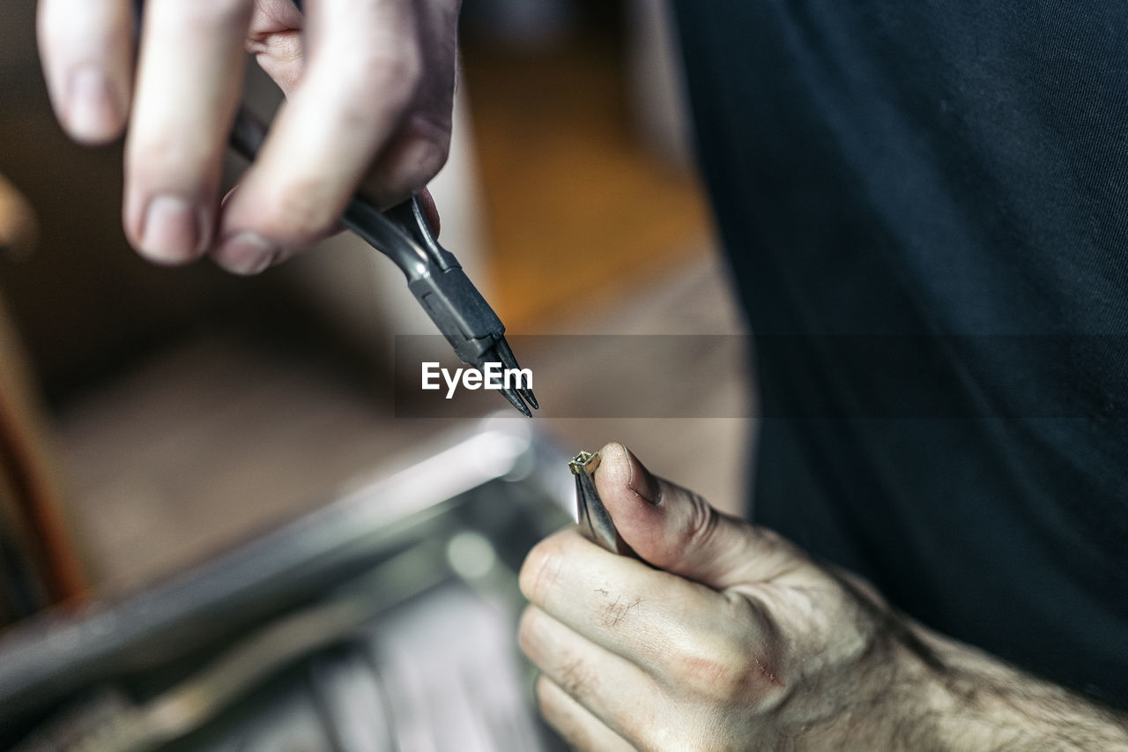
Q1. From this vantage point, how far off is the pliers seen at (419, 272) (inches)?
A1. The depth is 9.6in.

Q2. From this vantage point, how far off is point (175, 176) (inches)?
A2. The depth is 8.5in.

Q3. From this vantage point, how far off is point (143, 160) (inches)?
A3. The depth is 8.5in.

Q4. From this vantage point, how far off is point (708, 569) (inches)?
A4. The depth is 12.7in.

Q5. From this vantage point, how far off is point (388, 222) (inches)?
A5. The depth is 9.5in.

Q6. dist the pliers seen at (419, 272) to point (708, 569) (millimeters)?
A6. approx 126mm

